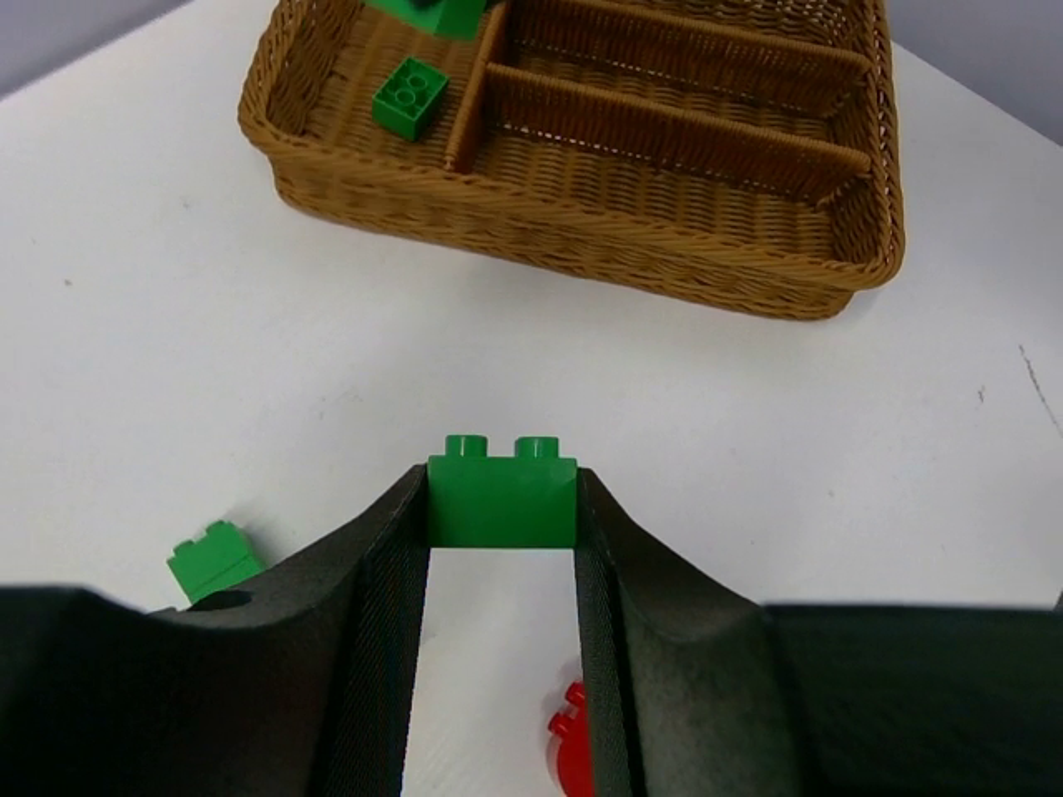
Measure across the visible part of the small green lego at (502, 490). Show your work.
True size ≈ 1.9 cm
Edge pixels: (502, 457), (502, 548)
Apparent size = 548 − 457 = 91 px
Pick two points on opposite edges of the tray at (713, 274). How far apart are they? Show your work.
True size ≈ 38.2 cm
Edge pixels: (268, 160), (899, 160)
Apparent size = 899 − 268 = 631 px
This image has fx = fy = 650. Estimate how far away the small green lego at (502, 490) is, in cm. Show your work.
Depth = focal length × true size ÷ apparent size = 650 × 1.9 ÷ 91 = 13.6 cm
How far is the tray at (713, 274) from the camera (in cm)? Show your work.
Depth = focal length × true size ÷ apparent size = 650 × 38.2 ÷ 631 = 39.4 cm
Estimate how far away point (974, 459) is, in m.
0.40
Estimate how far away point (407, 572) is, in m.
0.11
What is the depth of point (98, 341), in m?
0.36
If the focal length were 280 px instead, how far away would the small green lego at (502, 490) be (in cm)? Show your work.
Depth = focal length × true size ÷ apparent size = 280 × 1.9 ÷ 91 = 5.8 cm
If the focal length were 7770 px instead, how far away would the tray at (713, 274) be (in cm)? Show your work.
Depth = focal length × true size ÷ apparent size = 7770 × 38.2 ÷ 631 = 470.4 cm
